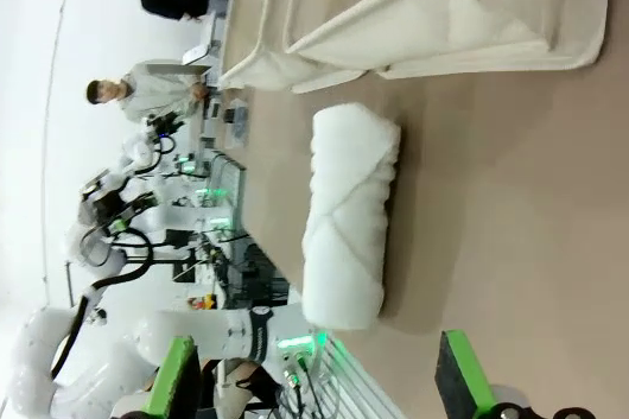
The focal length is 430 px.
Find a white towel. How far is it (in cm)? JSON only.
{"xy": [353, 215], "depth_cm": 38.6}
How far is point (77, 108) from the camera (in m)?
3.966
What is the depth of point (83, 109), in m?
3.991
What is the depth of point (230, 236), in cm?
191.3
